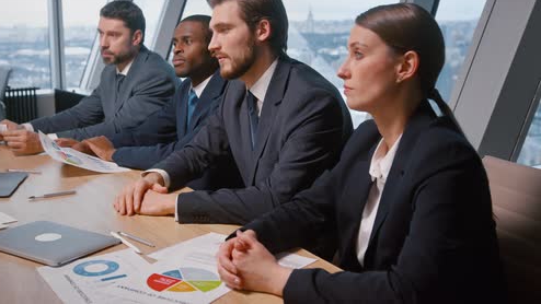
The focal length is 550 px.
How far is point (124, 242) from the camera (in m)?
1.488
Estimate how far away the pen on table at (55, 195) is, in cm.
195.2
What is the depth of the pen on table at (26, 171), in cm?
227.3
